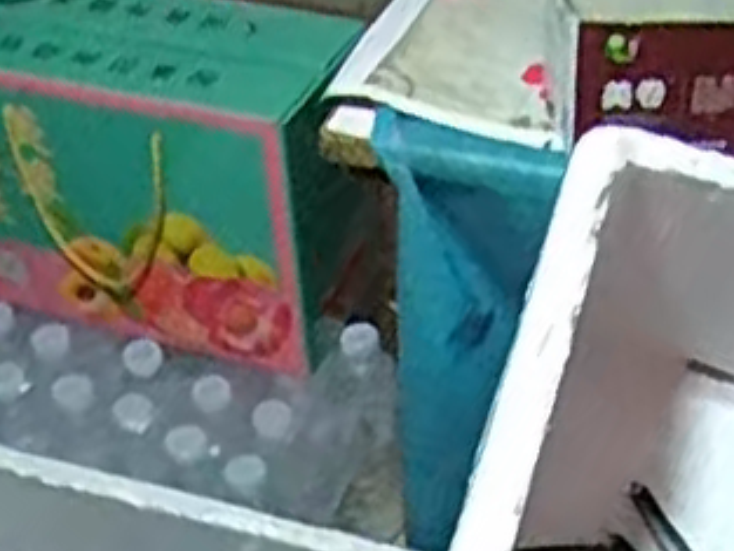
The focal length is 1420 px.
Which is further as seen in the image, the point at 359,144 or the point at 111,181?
the point at 111,181

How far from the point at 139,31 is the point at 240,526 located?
14.68 inches

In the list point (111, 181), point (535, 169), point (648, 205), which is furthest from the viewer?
point (111, 181)

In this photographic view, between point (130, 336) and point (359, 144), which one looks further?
point (130, 336)

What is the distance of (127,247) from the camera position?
44.02 inches

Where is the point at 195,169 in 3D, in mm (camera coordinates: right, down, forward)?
(-122, -75, 1046)

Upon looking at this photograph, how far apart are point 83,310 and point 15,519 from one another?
191mm

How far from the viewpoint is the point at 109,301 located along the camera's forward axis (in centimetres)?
115.8

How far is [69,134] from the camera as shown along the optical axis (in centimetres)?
107.1

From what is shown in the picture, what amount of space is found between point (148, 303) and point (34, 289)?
0.350 ft

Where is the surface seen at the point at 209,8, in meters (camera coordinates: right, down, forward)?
(-0.116, -0.199, 1.090)

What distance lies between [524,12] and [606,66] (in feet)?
0.579

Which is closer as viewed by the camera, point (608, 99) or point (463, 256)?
point (608, 99)

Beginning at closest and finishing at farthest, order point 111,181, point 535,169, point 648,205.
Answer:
point 648,205 → point 535,169 → point 111,181

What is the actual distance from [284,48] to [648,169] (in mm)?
413

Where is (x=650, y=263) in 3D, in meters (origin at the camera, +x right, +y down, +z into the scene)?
(0.158, -0.007, 0.781)

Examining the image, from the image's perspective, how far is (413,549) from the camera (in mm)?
1009

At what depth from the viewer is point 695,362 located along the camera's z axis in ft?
2.789

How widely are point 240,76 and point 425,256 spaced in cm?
22.7

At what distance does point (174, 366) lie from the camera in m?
1.153

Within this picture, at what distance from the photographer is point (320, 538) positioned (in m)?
0.998

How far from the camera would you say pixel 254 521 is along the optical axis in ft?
3.336

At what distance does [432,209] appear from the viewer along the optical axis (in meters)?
0.858
